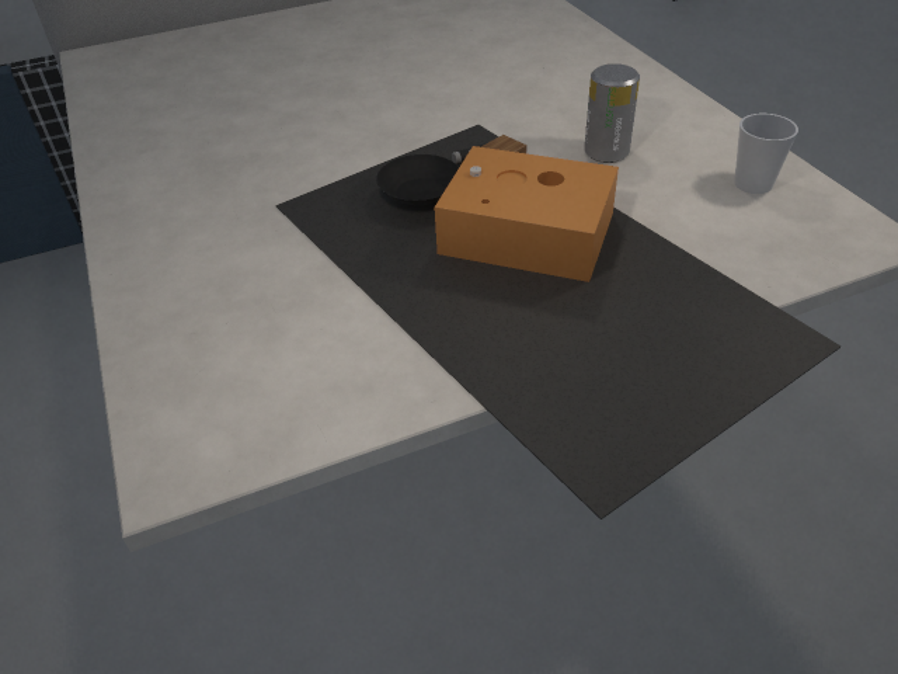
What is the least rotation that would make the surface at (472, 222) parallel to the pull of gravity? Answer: 0 deg.
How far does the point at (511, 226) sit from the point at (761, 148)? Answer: 35.7 centimetres.
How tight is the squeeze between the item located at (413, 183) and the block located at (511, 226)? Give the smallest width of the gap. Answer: 0.9 centimetres.
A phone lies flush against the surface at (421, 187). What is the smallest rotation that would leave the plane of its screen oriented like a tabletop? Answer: 0 deg.
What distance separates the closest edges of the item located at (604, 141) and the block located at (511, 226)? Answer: 12.3 centimetres.
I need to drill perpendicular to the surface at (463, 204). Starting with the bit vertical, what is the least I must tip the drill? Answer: 1 deg.
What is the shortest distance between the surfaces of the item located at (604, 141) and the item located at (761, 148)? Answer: 14.1 centimetres.
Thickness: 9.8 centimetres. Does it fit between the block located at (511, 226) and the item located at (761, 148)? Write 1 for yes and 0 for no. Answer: 1
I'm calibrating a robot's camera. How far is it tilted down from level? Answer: 43 deg.
